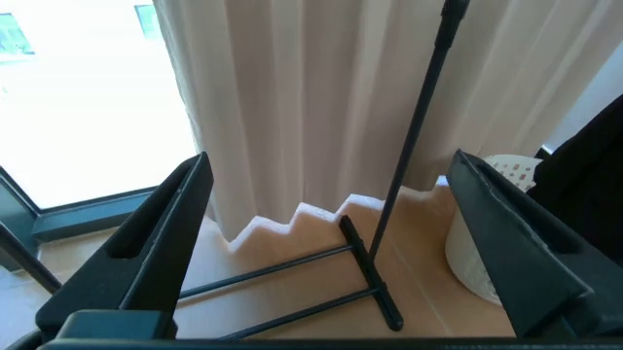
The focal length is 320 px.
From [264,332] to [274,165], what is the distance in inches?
18.71

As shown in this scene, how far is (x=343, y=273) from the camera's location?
1.044 metres

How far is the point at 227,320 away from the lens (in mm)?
922

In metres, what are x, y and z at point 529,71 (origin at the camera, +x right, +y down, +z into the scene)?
(0.717, -0.336, 1.034)

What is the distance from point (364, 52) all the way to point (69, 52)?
2.444 feet

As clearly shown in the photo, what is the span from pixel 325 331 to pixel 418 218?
560mm

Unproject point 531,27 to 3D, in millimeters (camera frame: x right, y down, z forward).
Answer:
(636, -419, 907)

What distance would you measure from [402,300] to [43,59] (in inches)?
46.82

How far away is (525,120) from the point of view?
3.995ft

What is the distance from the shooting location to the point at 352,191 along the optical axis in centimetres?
122.6

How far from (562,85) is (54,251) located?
1865 mm

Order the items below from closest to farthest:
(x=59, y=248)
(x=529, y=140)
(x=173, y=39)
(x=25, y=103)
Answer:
1. (x=173, y=39)
2. (x=25, y=103)
3. (x=59, y=248)
4. (x=529, y=140)

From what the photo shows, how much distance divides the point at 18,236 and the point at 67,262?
15.5 cm

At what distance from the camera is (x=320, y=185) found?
3.628 ft

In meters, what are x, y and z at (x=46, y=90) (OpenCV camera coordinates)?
(-0.704, -0.223, 0.851)

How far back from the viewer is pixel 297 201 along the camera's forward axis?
44.49 inches

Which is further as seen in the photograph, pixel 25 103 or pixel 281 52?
pixel 25 103

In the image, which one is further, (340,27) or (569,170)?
(340,27)

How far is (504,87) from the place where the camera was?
3.434ft

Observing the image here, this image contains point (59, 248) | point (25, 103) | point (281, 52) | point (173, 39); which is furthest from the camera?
point (59, 248)

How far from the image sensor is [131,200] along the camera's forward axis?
112.6 centimetres

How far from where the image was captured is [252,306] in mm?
953

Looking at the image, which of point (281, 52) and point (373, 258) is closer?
point (281, 52)
